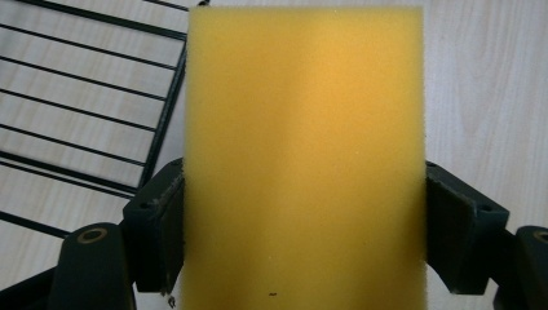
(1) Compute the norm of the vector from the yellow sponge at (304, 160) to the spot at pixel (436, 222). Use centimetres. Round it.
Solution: 4 cm
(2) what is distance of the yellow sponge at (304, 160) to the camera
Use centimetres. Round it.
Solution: 8 cm
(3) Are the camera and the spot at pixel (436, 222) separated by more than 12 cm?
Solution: No
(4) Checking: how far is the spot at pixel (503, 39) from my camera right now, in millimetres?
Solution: 185 mm
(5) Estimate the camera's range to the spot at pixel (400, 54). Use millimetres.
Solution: 78 mm
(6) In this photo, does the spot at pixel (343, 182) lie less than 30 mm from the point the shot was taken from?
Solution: No
